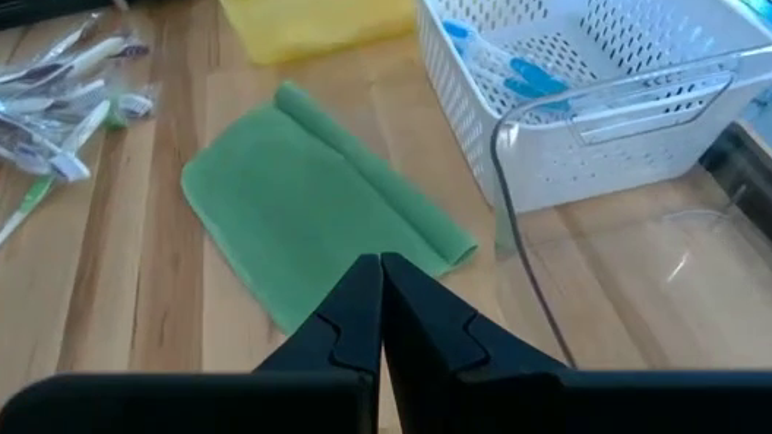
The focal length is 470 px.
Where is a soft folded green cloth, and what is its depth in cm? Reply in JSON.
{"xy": [319, 211], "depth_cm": 30.0}
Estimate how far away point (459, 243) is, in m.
0.273
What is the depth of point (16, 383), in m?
0.267
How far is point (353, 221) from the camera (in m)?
0.290
